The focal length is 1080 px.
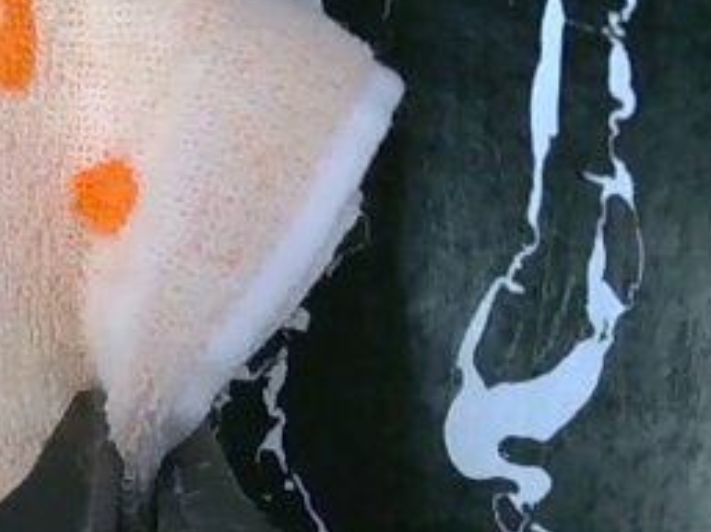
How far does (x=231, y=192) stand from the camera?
13.2cm

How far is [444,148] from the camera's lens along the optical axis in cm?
15.2

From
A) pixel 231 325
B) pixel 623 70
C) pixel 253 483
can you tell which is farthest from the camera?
pixel 623 70

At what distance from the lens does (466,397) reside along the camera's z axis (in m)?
0.155

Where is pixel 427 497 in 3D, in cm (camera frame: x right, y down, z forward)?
(1.0, 3.3, 15.6)

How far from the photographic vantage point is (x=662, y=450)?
0.159 meters

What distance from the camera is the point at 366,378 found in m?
0.154

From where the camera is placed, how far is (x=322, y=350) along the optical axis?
0.153 meters

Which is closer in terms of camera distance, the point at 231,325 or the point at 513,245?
the point at 231,325

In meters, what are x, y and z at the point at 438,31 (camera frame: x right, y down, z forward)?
(0.011, -0.031, 0.151)

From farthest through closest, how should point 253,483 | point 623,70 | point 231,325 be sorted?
point 623,70 > point 231,325 > point 253,483

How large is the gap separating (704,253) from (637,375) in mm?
19

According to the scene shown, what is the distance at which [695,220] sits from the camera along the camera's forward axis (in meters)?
0.156

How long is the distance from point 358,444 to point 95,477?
0.169ft

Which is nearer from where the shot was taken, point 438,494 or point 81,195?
point 81,195

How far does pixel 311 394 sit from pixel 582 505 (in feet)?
0.135

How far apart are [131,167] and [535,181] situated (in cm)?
5.6

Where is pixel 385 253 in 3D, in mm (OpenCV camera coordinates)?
(4, -2, 153)

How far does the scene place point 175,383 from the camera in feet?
0.433

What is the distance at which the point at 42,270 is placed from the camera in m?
0.137

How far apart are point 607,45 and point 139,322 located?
7.3 centimetres

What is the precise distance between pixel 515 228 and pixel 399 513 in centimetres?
4.3
